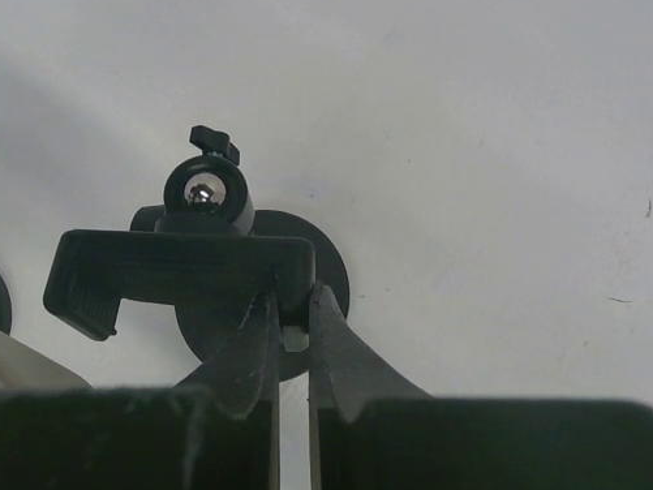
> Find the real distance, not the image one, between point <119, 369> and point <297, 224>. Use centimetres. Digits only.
14.7
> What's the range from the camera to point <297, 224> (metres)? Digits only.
0.337
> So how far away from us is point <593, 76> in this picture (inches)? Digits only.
14.7
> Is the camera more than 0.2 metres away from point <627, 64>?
Yep.
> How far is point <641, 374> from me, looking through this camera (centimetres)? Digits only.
31.3
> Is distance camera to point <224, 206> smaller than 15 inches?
Yep.
